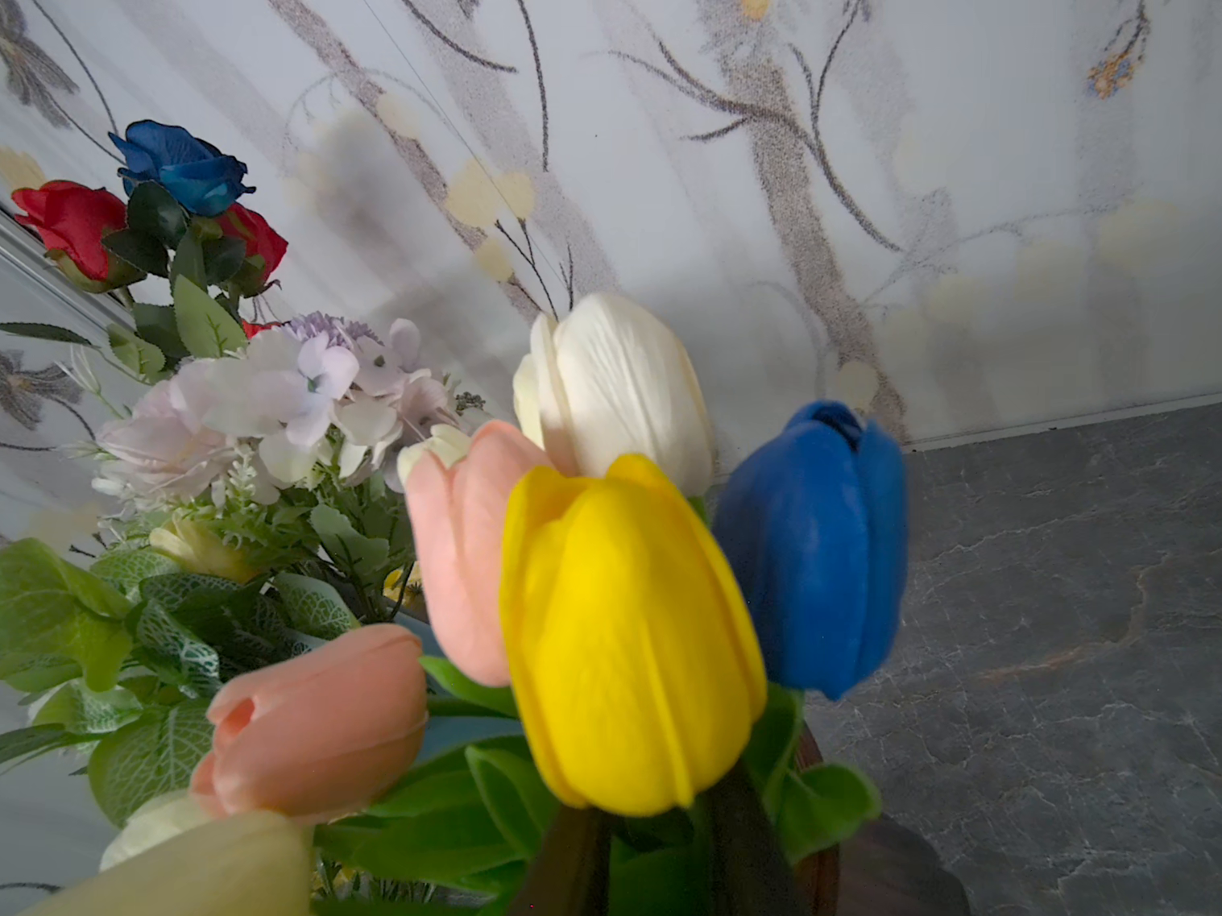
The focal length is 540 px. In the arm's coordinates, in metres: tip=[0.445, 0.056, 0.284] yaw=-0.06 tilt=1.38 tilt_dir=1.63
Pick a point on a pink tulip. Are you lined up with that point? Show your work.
Pink tulip: at (463, 545)
Where the gripper would land if lowered straight down: below the picture
Offset right in the picture ≈ -0.011 m
Offset up in the picture ≈ 0.022 m
Picture right, in the arm's axes = (cos(yaw), sin(yaw)) = (cos(-0.06), sin(-0.06)) = (0.998, -0.060)
Picture up, in the arm's axes = (-sin(yaw), cos(yaw)) = (0.060, 0.998)
Move = offset right × picture right + offset up × picture up = -0.011 × (0.998, -0.060) + 0.022 × (0.060, 0.998) = (-0.010, 0.023) m
New position = tip + move = (0.445, 0.056) + (-0.010, 0.023) = (0.435, 0.079) m
Length of the move = √((-0.010)² + 0.023²) = 0.025 m
Lined up (within 0.02 m)? 0.025 ≥ 0.02, so no
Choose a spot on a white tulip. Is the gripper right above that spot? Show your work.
White tulip: at (619, 385)
Where the gripper would land if lowered straight down: below the picture
Offset right in the picture ≈ 0.018 m
Offset up in the picture ≈ 0.049 m
Picture right, in the arm's axes = (cos(yaw), sin(yaw)) = (cos(-0.06), sin(-0.06)) = (0.998, -0.060)
Picture up, in the arm's axes = (-sin(yaw), cos(yaw)) = (0.060, 0.998)
Move = offset right × picture right + offset up × picture up = 0.018 × (0.998, -0.060) + 0.049 × (0.060, 0.998) = (0.021, 0.048) m
New position = tip + move = (0.445, 0.056) + (0.021, 0.048) = (0.466, 0.104) m
Length of the move = √(0.021² + 0.048²) = 0.052 m
Lined up (within 0.02 m)? 0.052 ≥ 0.02, so no
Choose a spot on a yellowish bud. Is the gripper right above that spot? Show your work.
Yellowish bud: at (200, 545)
Where the gripper would land if lowered straight down: below the picture
Offset right in the picture ≈ -0.202 m
Offset up in the picture ≈ 0.117 m
Picture right, in the arm's axes = (cos(yaw), sin(yaw)) = (cos(-0.06), sin(-0.06)) = (0.998, -0.060)
Picture up, in the arm's axes = (-sin(yaw), cos(yaw)) = (0.060, 0.998)
Move = offset right × picture right + offset up × picture up = -0.202 × (0.998, -0.060) + 0.117 × (0.060, 0.998) = (-0.195, 0.129) m
New position = tip + move = (0.445, 0.056) + (-0.195, 0.129) = (0.250, 0.185) m
Length of the move = √((-0.195)² + 0.129²) = 0.234 m
Lined up (within 0.02 m)? 0.234 ≥ 0.02, so no
